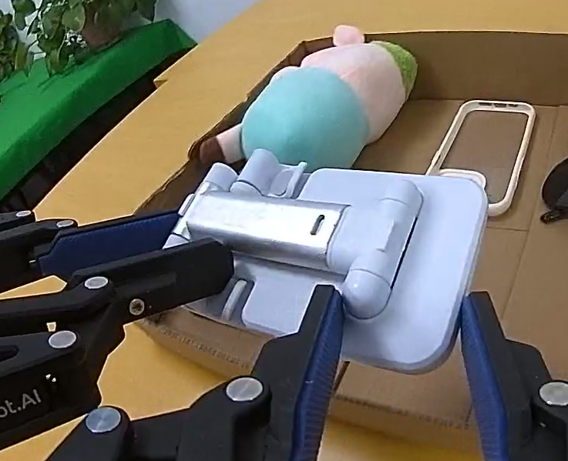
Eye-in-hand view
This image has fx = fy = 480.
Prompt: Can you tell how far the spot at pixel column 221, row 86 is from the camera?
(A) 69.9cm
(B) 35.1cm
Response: A

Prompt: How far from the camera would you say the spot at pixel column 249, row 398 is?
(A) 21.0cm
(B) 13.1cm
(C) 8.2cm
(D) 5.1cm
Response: C

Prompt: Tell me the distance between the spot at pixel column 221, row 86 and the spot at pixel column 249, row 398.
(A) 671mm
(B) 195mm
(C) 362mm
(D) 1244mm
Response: A

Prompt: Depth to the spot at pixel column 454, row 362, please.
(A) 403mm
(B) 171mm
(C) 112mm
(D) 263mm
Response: D

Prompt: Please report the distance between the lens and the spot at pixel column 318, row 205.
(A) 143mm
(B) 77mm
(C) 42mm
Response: A

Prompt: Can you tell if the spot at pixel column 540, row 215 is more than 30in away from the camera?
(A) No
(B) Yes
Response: A

